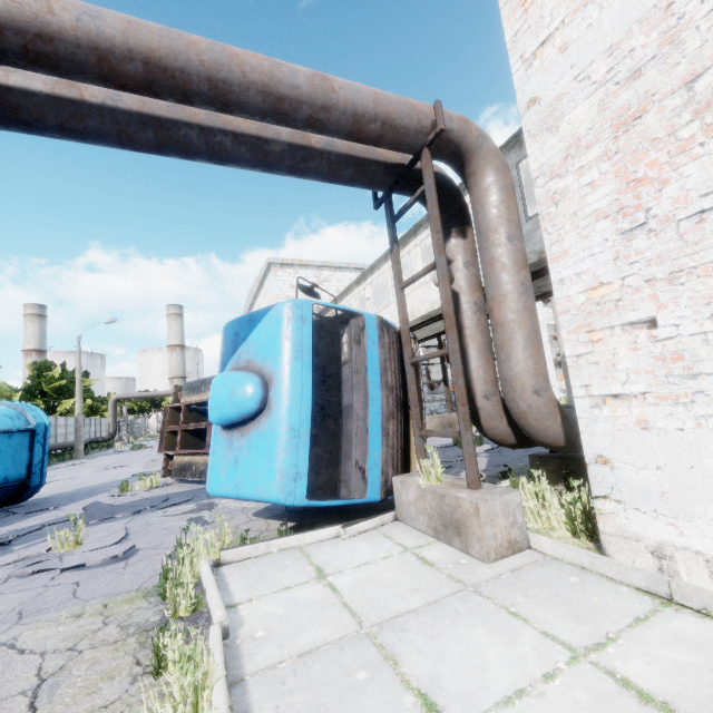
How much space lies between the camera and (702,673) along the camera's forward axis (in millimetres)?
1970

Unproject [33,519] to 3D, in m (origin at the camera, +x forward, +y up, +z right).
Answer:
(7.61, -3.48, -6.88)

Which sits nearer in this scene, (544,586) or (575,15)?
(544,586)

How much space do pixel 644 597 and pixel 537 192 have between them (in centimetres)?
366

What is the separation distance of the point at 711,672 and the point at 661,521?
1042 mm

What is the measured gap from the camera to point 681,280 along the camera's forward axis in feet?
8.61

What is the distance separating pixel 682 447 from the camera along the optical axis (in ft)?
8.73

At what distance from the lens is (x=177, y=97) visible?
3.48 m

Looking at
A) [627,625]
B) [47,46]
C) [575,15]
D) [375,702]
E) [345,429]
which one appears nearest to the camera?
[375,702]

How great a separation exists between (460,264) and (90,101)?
478 cm

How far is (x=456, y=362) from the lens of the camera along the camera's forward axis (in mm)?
4125

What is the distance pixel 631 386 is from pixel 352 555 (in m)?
3.24

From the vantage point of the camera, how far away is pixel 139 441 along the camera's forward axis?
4503 cm

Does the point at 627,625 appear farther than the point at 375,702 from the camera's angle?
Yes

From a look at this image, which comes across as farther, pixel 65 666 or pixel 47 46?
pixel 47 46

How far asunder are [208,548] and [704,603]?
15.2 ft

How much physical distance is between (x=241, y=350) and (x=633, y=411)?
4772mm

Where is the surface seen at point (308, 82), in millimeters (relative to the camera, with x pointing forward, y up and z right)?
(3723, 2856, -506)

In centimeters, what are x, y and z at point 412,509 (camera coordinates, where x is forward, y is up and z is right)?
(464, -199, 73)

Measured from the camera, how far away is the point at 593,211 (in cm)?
317

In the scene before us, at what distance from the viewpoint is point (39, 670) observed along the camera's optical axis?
2.62 meters

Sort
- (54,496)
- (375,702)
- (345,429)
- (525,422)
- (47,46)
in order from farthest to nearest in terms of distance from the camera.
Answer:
(54,496) > (345,429) > (525,422) > (47,46) > (375,702)

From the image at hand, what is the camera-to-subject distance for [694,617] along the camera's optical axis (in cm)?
241
